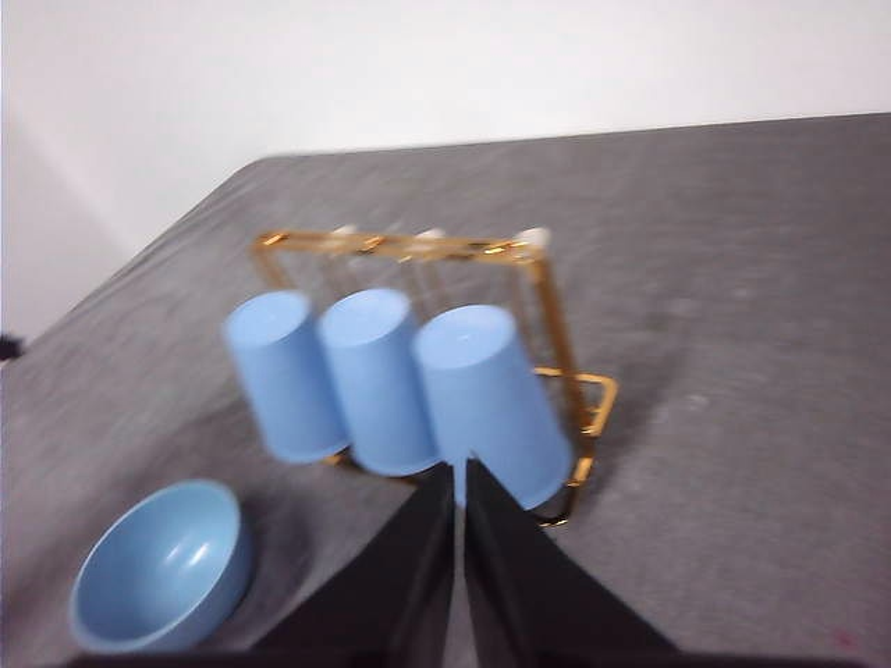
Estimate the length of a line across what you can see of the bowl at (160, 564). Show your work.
Physical span ~ 12.2 cm
Opposite edges: (81, 568), (251, 563)
Span in pixels = sqrt((251 - 81)**2 + (568 - 563)**2) = 170 px
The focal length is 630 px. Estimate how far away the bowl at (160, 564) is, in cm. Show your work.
Distance from the camera = focal length * physical span / span in pixels = 630 * 12.2 / 170 = 45.2 cm
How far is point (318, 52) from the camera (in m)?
0.884
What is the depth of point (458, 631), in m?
0.377
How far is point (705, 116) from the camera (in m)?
0.701
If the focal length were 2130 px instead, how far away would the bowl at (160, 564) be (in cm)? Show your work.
Distance from the camera = focal length * physical span / span in pixels = 2130 * 12.2 / 170 = 152.9 cm
